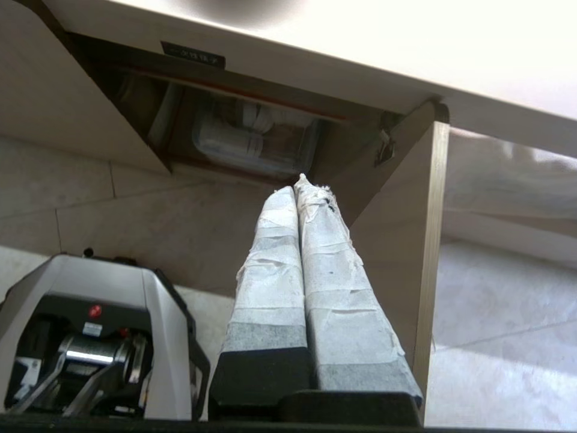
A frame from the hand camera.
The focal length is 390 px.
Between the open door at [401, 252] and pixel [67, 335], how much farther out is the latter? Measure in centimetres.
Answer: 55.3 cm.
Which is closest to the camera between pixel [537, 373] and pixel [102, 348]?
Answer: Pixel [102, 348].
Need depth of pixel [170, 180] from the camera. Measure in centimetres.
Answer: 122.9 cm.
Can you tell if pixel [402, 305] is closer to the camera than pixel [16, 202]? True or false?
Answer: True.
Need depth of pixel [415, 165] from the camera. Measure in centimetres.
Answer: 41.1 cm.
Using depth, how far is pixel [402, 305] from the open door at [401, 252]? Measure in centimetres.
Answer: 5.4 cm.
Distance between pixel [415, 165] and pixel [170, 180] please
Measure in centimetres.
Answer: 96.7 cm.
